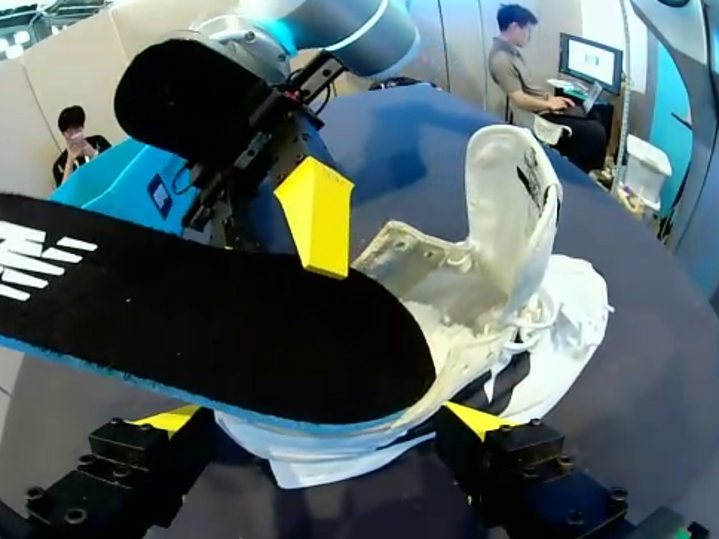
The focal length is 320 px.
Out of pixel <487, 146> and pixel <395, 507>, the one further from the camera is pixel <395, 507>.
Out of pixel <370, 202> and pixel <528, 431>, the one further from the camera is pixel <370, 202>.
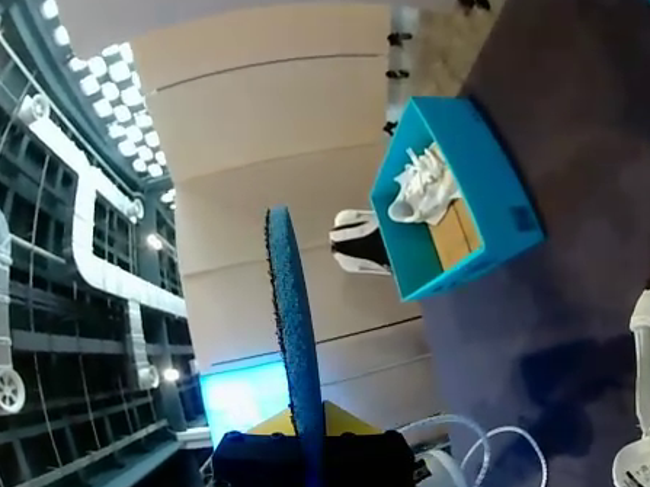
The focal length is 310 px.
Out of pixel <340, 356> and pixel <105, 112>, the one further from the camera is pixel <105, 112>.
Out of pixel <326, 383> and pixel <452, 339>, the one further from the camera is pixel <326, 383>.
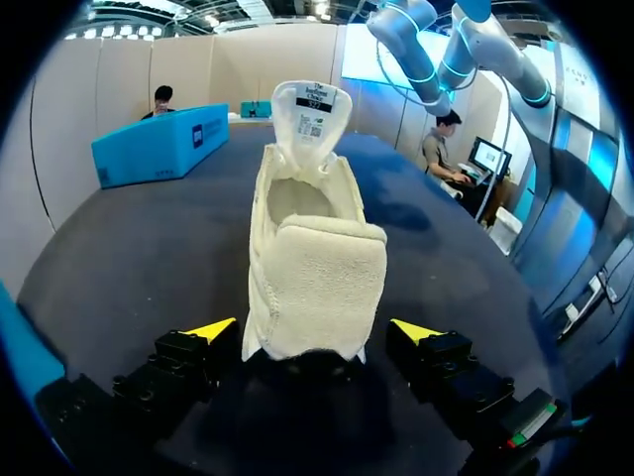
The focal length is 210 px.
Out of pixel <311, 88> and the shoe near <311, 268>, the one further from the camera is pixel <311, 88>.
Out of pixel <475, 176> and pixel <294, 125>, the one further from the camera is pixel <475, 176>.
